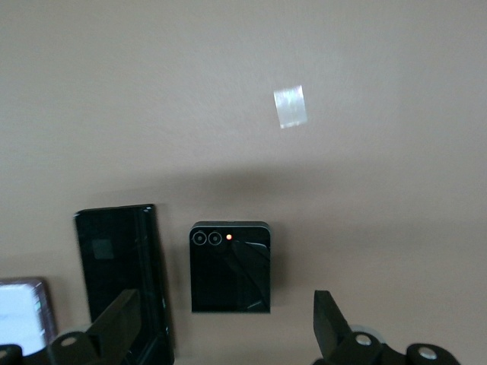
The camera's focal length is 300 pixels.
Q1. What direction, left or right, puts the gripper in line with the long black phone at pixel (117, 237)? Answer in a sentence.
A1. The lateral correction needed for the long black phone at pixel (117, 237) is to the left.

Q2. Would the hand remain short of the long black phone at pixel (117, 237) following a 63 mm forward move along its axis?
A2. Yes

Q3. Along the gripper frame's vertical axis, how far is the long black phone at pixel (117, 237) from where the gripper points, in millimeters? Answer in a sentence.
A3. In the gripper frame, the vertical correction needed to align with the long black phone at pixel (117, 237) is 8 mm up.

